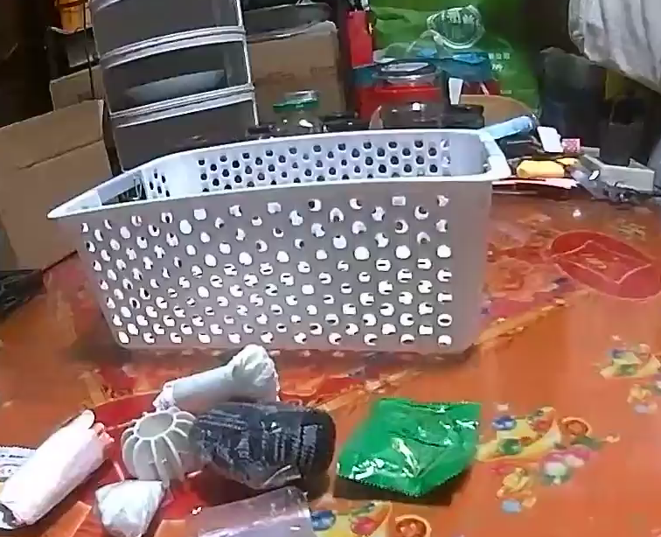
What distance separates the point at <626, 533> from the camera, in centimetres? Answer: 19.5cm
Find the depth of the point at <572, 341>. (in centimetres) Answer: 35.0cm
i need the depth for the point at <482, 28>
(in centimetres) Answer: 113.0cm
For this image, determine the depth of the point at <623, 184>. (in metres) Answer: 0.748m
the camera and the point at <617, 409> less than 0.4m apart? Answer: yep
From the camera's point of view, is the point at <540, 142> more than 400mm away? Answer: yep
